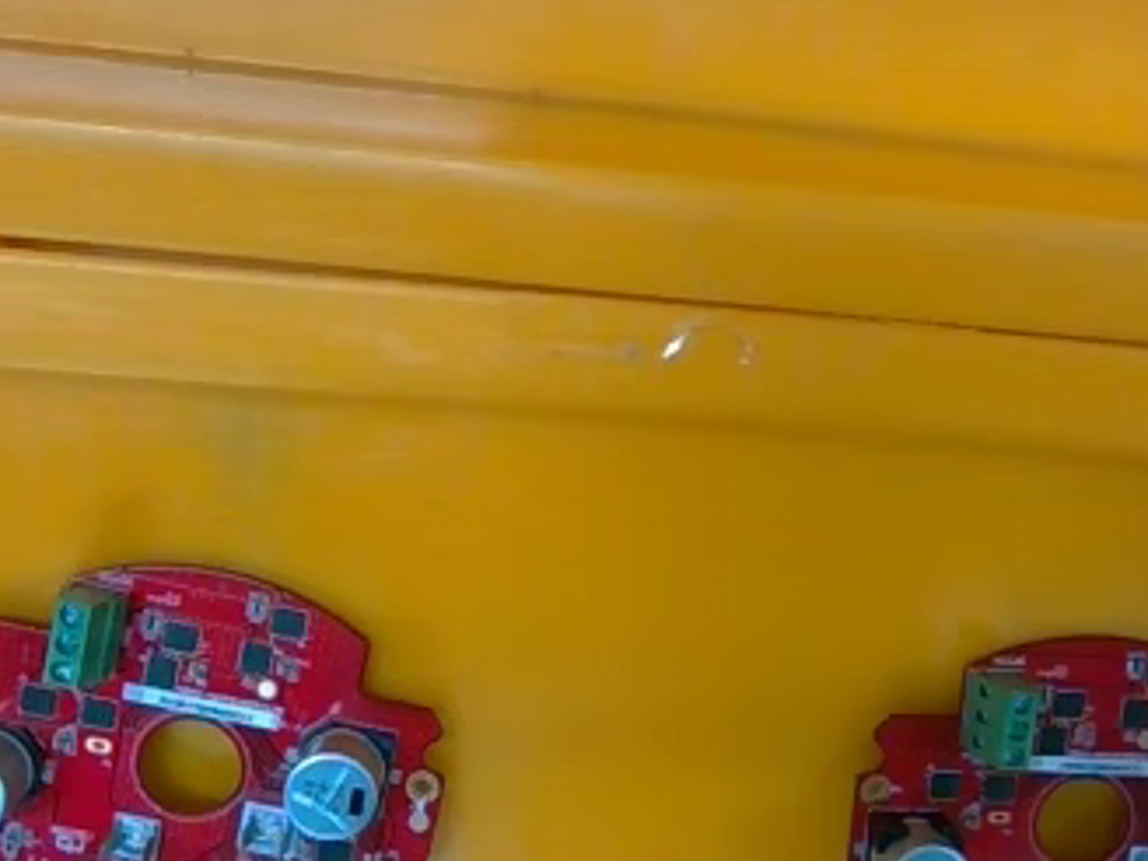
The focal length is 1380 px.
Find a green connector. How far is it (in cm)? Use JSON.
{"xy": [85, 635], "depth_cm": 23.4}
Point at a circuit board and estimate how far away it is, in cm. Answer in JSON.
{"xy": [1076, 852], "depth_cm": 27.4}
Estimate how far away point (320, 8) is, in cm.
21.6
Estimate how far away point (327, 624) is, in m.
0.250
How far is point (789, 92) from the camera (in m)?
0.225
